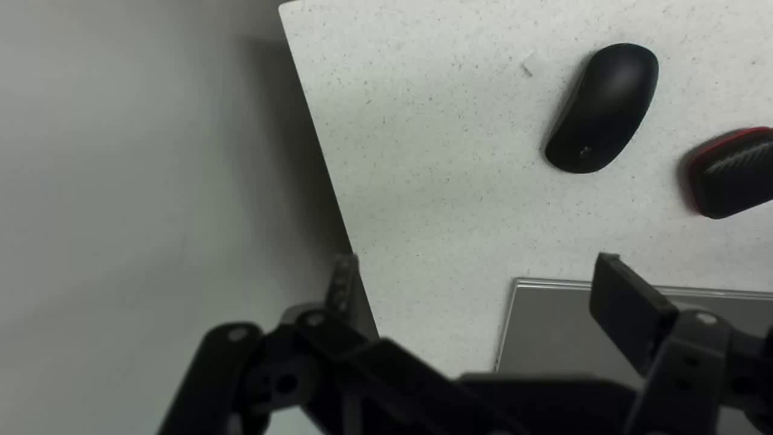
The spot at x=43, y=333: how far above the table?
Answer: Its height is 18 centimetres.
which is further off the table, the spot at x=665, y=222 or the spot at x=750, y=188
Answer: The spot at x=750, y=188 is higher.
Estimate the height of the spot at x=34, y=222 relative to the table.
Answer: It's 15 centimetres up.
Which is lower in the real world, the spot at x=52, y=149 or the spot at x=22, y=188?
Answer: It's the spot at x=52, y=149.
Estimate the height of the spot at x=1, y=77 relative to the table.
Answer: Its height is 12 centimetres.
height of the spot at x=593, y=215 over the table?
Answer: It's 0 centimetres up.
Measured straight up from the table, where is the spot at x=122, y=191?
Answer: Its height is 8 centimetres.
